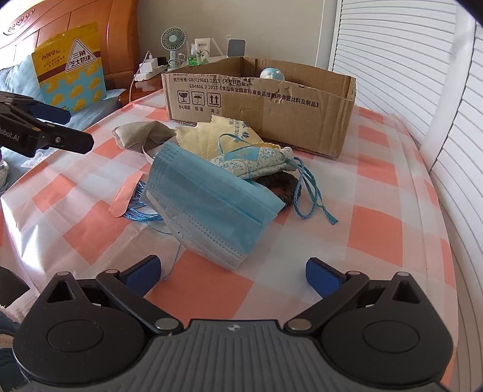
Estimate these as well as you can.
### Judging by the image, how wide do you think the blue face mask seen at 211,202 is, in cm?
8.0 cm.

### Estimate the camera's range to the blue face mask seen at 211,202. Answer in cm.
13.5 cm.

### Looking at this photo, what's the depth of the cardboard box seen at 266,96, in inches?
8.9 in.

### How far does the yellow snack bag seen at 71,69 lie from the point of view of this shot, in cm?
48.5 cm.

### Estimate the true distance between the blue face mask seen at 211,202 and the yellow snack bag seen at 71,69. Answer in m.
0.774 m.

